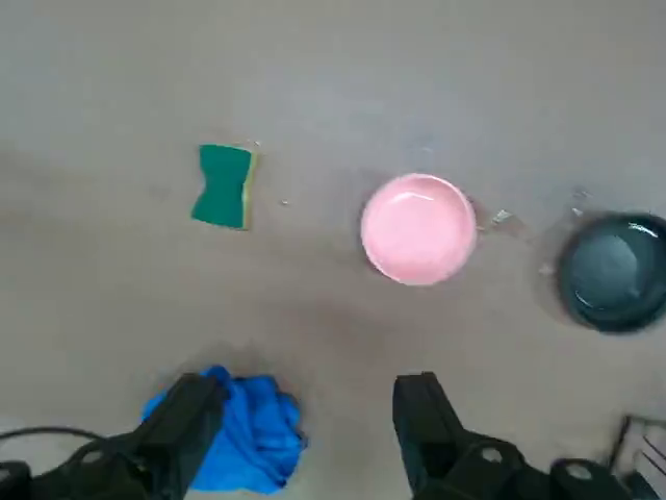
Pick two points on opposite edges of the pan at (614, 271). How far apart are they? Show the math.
Real size: about 16.1 cm
Edge pixels: (610, 214), (610, 332)
Apparent size = 332 - 214 = 118 px
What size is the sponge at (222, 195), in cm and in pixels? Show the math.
Real size: about 10.5 cm
Edge pixels: (219, 225), (229, 144)
Apparent size = sqrt((229 - 219)^2 + (225 - 144)^2) = 82 px
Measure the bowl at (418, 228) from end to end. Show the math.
Real size: about 14.1 cm
Edge pixels: (360, 229), (476, 229)
Apparent size = 476 - 360 = 116 px
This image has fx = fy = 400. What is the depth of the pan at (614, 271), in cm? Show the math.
Distance from the camera = focal length * real size / apparent size = 400 * 16.1 / 118 = 54.6 cm
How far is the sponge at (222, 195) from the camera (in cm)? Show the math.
Distance from the camera = focal length * real size / apparent size = 400 * 10.5 / 82 = 51.2 cm
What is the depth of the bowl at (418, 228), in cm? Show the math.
Distance from the camera = focal length * real size / apparent size = 400 * 14.1 / 116 = 48.6 cm
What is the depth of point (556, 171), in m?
0.52
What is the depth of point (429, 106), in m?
0.51
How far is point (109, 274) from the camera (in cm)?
57.2
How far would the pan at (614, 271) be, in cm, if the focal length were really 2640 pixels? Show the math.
Distance from the camera = focal length * real size / apparent size = 2640 * 16.1 / 118 = 360.2 cm
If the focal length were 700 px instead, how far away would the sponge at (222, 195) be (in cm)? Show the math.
Distance from the camera = focal length * real size / apparent size = 700 * 10.5 / 82 = 89.6 cm
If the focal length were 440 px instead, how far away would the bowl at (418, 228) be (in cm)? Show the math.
Distance from the camera = focal length * real size / apparent size = 440 * 14.1 / 116 = 53.5 cm
